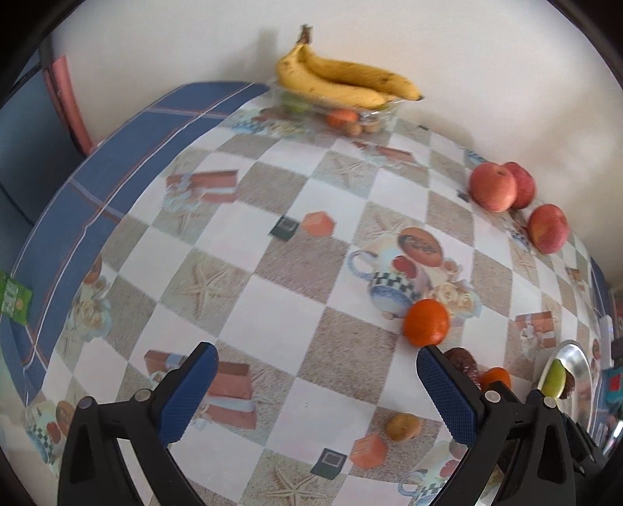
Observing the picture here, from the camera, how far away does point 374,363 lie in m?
0.172

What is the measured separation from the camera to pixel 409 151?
298 mm

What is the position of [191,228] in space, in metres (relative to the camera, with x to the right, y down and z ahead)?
(-0.119, -0.044, 0.205)

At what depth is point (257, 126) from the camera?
0.288 meters

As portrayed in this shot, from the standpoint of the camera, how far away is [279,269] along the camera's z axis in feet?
0.646

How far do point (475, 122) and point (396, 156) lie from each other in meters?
0.202

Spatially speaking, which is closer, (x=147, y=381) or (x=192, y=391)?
(x=192, y=391)

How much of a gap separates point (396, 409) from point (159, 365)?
0.189 metres

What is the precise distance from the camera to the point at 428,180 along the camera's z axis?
0.267 m

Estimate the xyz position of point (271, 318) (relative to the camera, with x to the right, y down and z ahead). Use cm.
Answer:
(-3.4, 3.5, 17.9)

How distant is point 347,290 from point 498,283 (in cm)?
17.8

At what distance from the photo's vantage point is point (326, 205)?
8.98 inches

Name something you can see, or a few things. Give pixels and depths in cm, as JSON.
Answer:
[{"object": "dark wrinkled fruit", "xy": [461, 360], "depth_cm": 15.0}]

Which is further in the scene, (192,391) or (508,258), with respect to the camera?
(508,258)

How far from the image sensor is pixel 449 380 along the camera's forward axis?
3.00 inches

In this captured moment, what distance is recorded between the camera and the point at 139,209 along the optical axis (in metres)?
0.210

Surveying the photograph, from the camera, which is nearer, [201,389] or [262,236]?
[201,389]

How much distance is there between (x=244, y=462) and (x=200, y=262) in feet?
0.550
